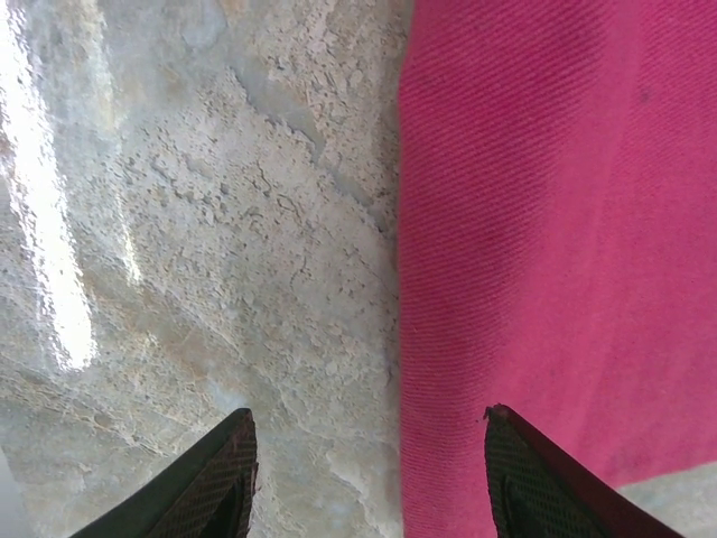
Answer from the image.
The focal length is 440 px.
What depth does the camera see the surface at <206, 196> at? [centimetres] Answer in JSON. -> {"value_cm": 10.3}
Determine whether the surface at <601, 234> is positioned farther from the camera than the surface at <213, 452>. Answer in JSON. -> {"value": true}
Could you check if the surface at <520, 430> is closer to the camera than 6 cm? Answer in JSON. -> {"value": false}
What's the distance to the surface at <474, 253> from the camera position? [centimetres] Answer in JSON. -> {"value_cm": 10.0}
